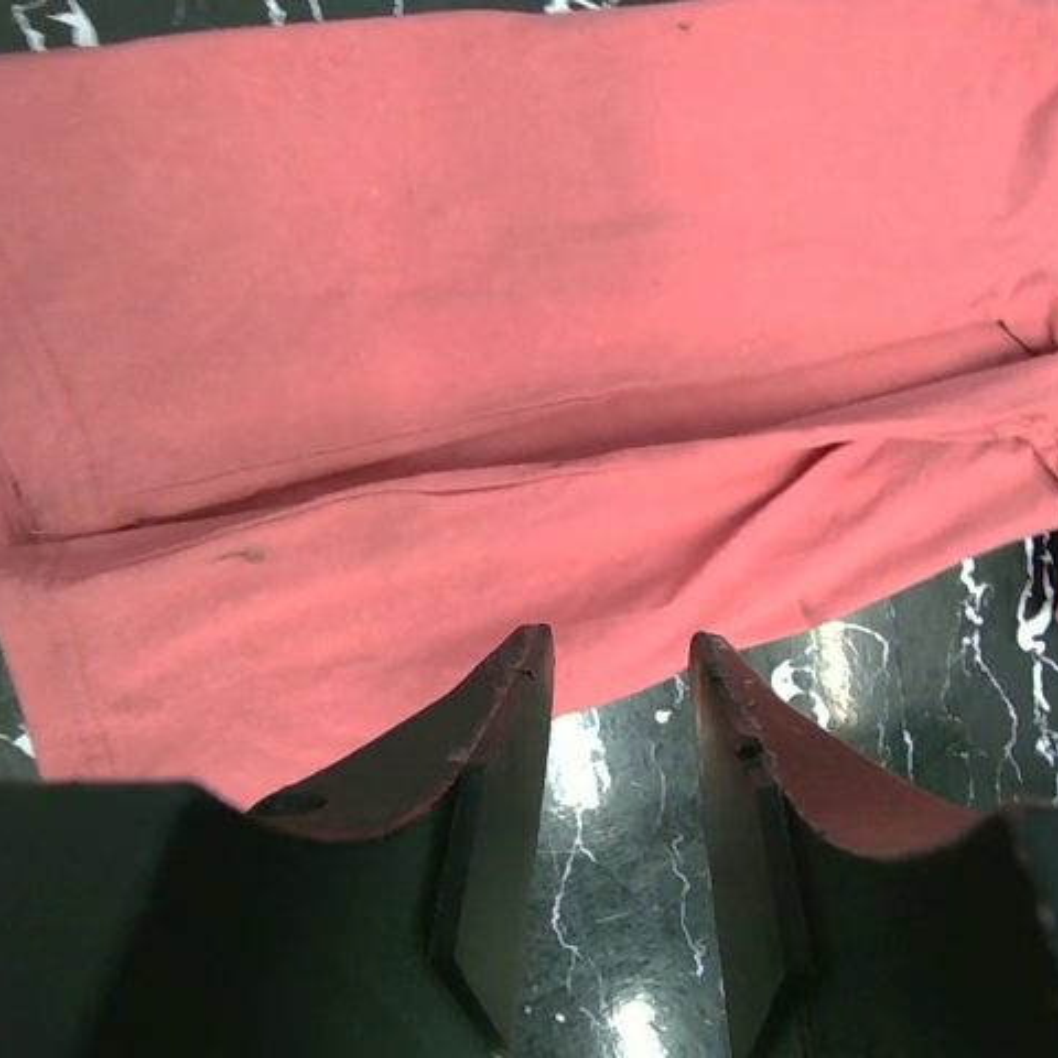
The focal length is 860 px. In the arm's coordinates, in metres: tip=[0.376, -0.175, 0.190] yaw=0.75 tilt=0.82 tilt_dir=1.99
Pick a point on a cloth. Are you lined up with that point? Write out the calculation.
Cloth: pixel (360, 347)
Spot straight below the gripper: (464, 544)
Gap right in the picture ≈ -0.035 m
Gap up in the picture ≈ 0.068 m
Picture right, in the arm's axes = (cos(yaw), sin(yaw)) = (cos(0.75), sin(0.75)) = (0.732, 0.682)
Picture up, in the arm's axes = (-sin(yaw), cos(yaw)) = (-0.682, 0.732)
Move = gap right × picture right + gap up × picture up = -0.035 × (0.732, 0.682) + 0.068 × (-0.682, 0.732) = (-0.072, 0.026) m
Goal = tip + move = (0.376, -0.175) + (-0.072, 0.026) = (0.304, -0.149) m
Distance to move = √((-0.072)² + 0.026²) = 0.077 m
Lined up (within 0.02 m)? 0.077 ≥ 0.02, so no
